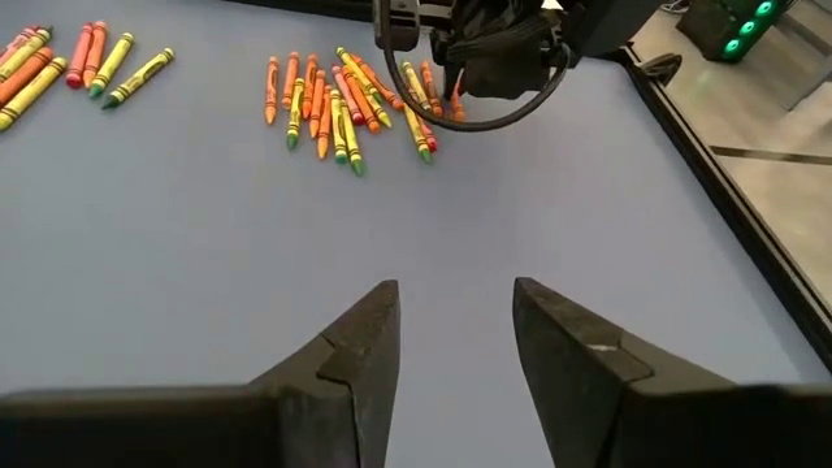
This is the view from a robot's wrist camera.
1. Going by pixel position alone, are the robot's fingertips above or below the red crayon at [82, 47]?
below
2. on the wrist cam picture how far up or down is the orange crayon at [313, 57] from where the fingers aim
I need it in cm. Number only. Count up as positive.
6.9
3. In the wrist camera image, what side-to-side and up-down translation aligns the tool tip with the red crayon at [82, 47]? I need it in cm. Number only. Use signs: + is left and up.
[29.1, 7.6]
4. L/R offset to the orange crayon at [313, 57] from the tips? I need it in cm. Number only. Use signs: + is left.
11.0
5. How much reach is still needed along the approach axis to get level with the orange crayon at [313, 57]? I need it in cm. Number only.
35.0
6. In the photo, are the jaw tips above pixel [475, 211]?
no
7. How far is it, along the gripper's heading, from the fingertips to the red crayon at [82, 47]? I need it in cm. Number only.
28.8
